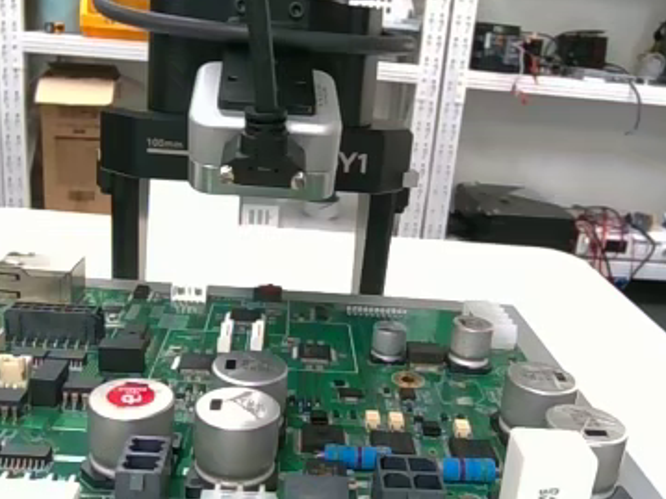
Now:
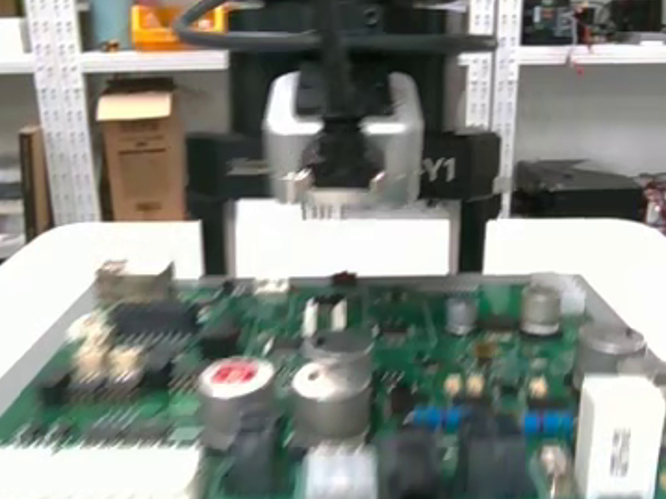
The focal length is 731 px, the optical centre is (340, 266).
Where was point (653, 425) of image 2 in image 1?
[583, 484]
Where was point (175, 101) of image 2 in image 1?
[118, 90]
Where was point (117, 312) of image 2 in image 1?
[12, 312]
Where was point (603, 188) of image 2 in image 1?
[539, 216]
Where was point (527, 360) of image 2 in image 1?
[453, 396]
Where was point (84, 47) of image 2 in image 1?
[27, 25]
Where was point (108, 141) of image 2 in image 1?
[44, 125]
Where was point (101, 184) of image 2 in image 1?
[33, 168]
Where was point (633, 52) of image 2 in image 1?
[576, 87]
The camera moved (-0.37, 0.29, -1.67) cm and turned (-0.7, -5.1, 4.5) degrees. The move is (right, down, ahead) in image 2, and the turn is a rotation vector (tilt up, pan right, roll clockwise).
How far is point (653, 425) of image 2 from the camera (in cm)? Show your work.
In image 1: (583, 484)
Lens distortion: small
With the camera's turn undone = (583, 484) rotated by (0.7, 5.1, -4.5) degrees = (673, 459)
Parallax in y = 459 - 425 = 34 px
Pixels from centre = 459 - 266 = 193 px
Depth = (focal length * move down - pixels from centre * move ahead) / parallax = (731 * 0.29 - 193 * (-1.67)) / 34 = (211.99 - (-322.31)) / 34 = 534.3 / 34 = 15.7 cm
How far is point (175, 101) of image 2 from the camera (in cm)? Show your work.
In image 1: (118, 90)
Lens distortion: small
With the camera's turn undone = (118, 90) rotated by (0.7, 5.1, -4.5) degrees = (174, 100)
Parallax in x = 174 - 175 = -1 px, too small to triangulate
Estimated depth ~ 261.5 cm
